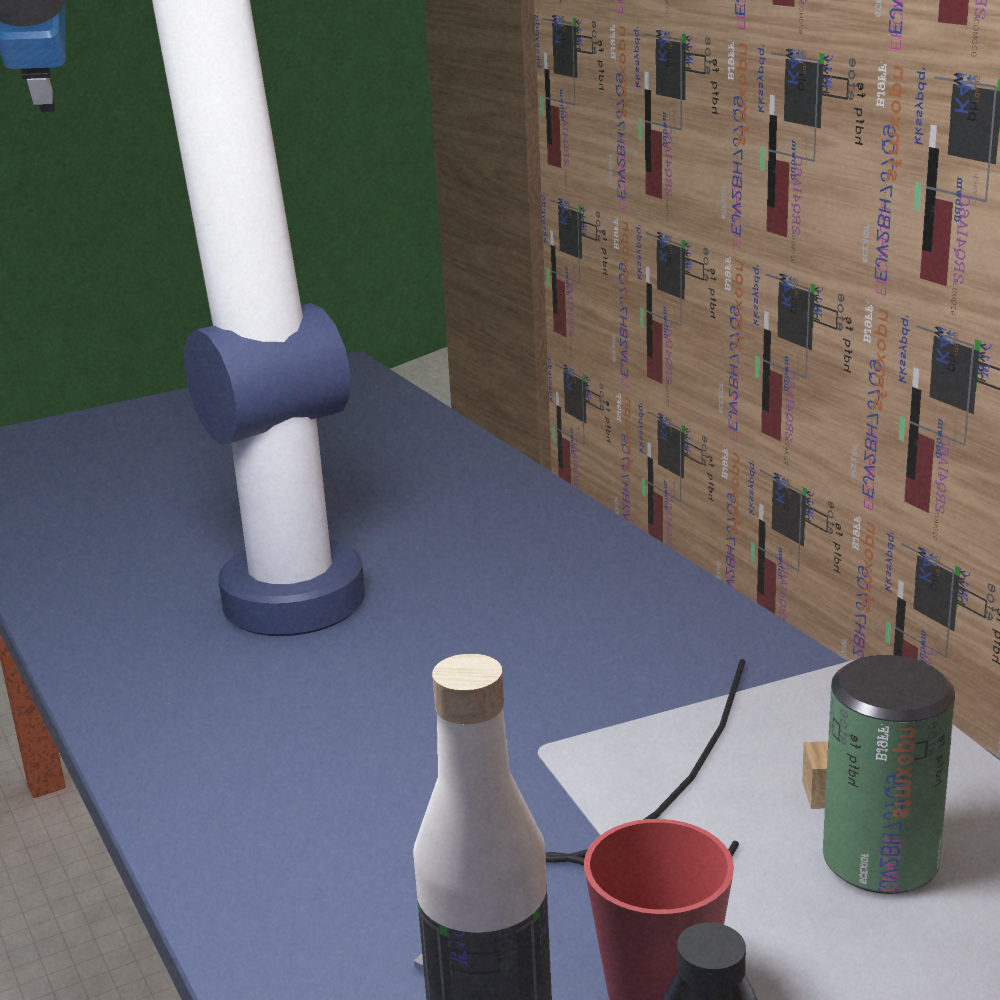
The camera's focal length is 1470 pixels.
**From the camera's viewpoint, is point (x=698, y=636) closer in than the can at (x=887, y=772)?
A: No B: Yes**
A

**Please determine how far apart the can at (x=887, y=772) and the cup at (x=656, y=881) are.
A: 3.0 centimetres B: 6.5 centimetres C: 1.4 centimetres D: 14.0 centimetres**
D

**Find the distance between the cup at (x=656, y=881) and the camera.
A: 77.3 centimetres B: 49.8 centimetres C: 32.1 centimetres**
A

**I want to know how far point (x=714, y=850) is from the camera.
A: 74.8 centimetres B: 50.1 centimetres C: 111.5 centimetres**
A

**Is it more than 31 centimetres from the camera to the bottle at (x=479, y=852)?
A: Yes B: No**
A

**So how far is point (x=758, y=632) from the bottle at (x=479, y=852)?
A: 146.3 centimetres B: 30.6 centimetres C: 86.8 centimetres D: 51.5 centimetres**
D

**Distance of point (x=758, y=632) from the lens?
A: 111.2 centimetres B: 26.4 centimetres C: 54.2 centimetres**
A

